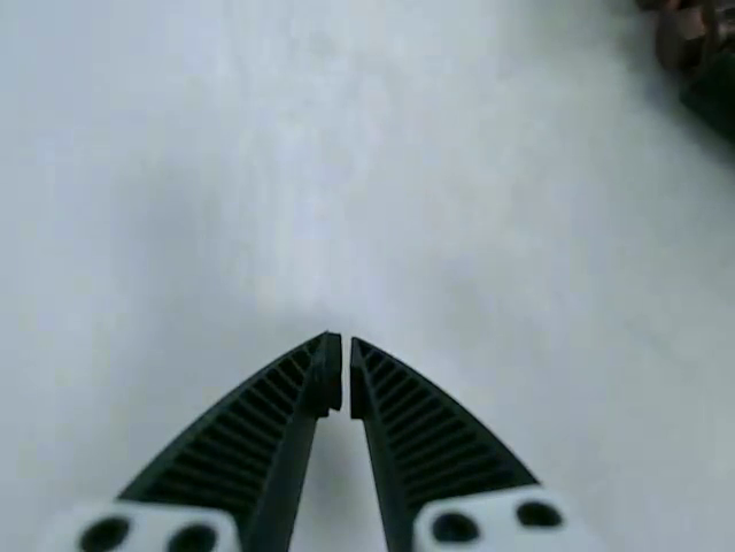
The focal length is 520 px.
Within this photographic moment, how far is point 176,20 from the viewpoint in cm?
19.2

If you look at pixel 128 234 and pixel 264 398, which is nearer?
pixel 264 398

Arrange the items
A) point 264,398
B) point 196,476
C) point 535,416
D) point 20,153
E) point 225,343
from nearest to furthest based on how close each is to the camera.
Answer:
point 196,476
point 264,398
point 535,416
point 225,343
point 20,153

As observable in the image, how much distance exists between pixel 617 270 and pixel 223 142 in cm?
12.9

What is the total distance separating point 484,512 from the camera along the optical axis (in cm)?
7.4

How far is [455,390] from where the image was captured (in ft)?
0.46

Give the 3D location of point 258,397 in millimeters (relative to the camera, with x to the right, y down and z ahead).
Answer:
(-22, 25, 105)

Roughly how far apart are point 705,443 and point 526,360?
0.144ft

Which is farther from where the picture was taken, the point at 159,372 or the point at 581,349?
the point at 159,372

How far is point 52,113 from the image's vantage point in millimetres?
201

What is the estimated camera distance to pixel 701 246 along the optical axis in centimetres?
13.1

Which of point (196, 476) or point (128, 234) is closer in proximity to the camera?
point (196, 476)

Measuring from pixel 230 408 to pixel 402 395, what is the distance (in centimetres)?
3.4

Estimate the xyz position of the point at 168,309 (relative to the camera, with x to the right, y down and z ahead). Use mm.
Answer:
(-65, 11, 169)

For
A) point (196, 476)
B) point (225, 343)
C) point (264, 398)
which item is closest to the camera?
point (196, 476)

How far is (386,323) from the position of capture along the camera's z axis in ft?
0.49

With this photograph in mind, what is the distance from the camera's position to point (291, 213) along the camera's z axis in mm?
164

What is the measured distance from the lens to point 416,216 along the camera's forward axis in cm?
15.3

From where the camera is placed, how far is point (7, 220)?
0.20 metres

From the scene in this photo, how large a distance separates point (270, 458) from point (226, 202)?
10.3cm

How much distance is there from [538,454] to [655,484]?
0.088 ft

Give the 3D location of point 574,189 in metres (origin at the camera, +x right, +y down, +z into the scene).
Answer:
(0.057, -0.024, 0.142)

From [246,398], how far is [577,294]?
8.8 centimetres
